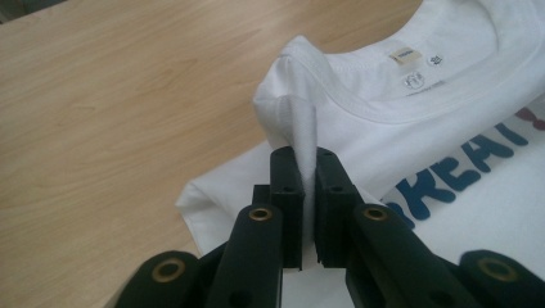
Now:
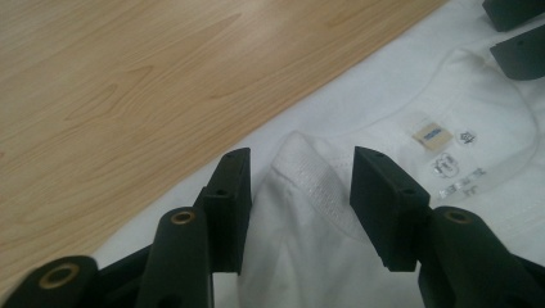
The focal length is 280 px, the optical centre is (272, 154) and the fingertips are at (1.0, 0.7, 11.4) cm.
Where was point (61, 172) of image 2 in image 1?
[133, 122]
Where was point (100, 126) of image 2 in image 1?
[160, 95]
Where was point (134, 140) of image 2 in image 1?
[184, 105]
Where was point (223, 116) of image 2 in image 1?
[245, 95]
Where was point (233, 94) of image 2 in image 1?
[253, 82]
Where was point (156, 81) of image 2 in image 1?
[199, 69]
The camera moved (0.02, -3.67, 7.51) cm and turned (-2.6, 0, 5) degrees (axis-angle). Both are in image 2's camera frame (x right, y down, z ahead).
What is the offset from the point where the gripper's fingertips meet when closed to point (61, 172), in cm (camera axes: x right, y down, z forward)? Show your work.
In image 1: (133, 122)
Lens distortion: small
With the camera's turn undone = (133, 122) rotated by (2.6, 0, -5) degrees = (129, 121)
Shift in x = 129 - 61 = 68 px
Pixels from centre = 129 - 272 = -143 px
Depth = (focal length × move right - pixels from centre × move ahead) / shift = (280 × 0.02 - (-143) × 7.51) / 68 = (5.6 - (-1073.93)) / 68 = 1079.53 / 68 = 15.9 cm
Right of the camera ≈ -12.2 cm
Down from the camera ≈ 1.1 cm
From the fingertips = (right, down, depth) - fingertips = (-12.2, 1.1, 15.9) - (1.0, 0.7, 11.4) = (-13.2, 0.4, 4.5) cm
Is that point where the fingertips would close? no
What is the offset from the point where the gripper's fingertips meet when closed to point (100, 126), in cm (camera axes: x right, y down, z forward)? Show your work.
In image 1: (160, 95)
Lens distortion: small
With the camera's turn undone = (160, 95) rotated by (2.6, 0, -5) degrees = (154, 92)
Shift in x = 154 - 100 = 54 px
Pixels from centre = 154 - 272 = -118 px
Depth = (focal length × move right - pixels from centre × move ahead) / shift = (280 × 0.02 - (-118) × 7.51) / 54 = (5.6 - (-886.18)) / 54 = 891.78 / 54 = 16.5 cm
Right of the camera = (x - centre x) × depth / focal length = (100 - 272) × 16.5 / 280 = -10.1 cm
Down from the camera = (y - centre y) × depth / focal length = (126 - 154) × 16.5 / 280 = -1.6 cm
From the fingertips = (right, down, depth) - fingertips = (-10.1, -1.6, 16.5) - (1.0, 0.7, 11.4) = (-11.1, -2.3, 5.1) cm
Is that point where the fingertips would close? no
